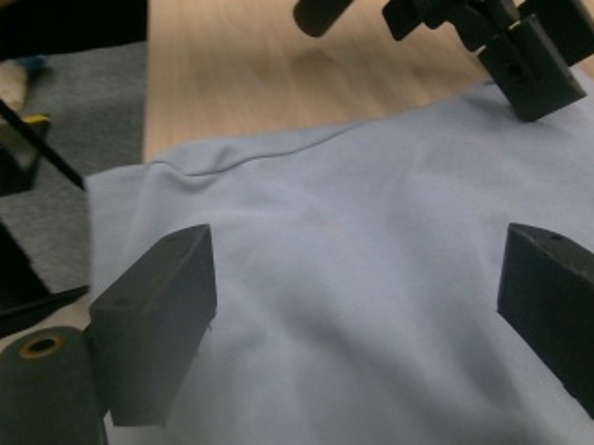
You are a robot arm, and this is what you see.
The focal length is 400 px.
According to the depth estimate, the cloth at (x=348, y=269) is 0.157 meters from the camera.
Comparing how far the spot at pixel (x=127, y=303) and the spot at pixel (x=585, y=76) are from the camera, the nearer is the spot at pixel (x=127, y=303).
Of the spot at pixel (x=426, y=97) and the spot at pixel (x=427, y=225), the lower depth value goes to the spot at pixel (x=427, y=225).
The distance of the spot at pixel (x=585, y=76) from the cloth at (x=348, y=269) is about 0.173 meters.
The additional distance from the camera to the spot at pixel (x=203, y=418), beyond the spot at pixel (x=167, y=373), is 0.057 meters.
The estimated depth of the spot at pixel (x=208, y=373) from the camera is 0.139 meters.
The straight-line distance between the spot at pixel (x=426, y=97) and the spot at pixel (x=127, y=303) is 0.197 meters.
